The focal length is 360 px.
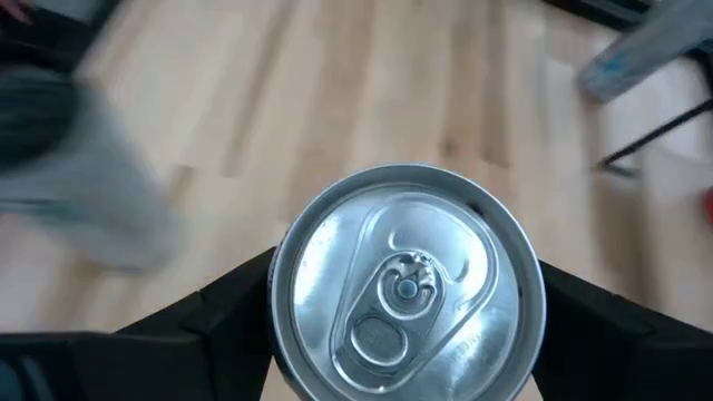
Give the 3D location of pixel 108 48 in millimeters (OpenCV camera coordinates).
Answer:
(-218, -134, 309)

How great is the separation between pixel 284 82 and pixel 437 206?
28.9cm

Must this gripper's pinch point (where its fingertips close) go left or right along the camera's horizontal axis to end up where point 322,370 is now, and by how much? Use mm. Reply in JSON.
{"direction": "left", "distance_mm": 19}

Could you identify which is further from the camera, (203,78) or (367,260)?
(203,78)

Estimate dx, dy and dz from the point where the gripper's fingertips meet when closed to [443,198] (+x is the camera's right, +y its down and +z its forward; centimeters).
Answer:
(1.1, -2.0, -1.7)

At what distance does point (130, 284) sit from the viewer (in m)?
0.248

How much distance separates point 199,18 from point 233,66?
63mm

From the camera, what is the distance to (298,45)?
1.189 feet

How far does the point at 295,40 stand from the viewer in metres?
0.364

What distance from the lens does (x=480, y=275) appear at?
0.281 feet

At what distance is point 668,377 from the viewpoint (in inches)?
2.09

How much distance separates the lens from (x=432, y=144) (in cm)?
35.9

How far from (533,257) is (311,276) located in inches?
2.06

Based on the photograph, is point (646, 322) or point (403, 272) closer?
point (646, 322)

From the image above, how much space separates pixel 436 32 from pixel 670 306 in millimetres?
356

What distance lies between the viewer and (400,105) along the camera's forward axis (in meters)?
0.368

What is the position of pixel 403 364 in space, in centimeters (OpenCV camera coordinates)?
(1.0, 3.6, 7.9)

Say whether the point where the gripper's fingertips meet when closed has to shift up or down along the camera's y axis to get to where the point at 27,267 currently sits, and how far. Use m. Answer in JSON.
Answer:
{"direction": "down", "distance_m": 0.025}

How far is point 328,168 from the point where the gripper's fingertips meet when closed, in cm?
22.0

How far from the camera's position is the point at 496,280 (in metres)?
0.084

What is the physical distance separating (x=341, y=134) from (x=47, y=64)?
0.808 ft

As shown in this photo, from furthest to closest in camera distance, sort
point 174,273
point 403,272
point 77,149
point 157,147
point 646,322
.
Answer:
point 157,147, point 174,273, point 77,149, point 403,272, point 646,322

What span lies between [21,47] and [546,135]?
0.500 meters

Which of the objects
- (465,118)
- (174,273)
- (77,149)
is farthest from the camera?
(465,118)

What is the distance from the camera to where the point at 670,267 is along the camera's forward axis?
31.6 centimetres

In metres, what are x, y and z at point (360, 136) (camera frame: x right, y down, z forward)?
(0.000, -0.063, 0.341)

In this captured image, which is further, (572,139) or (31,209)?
(572,139)
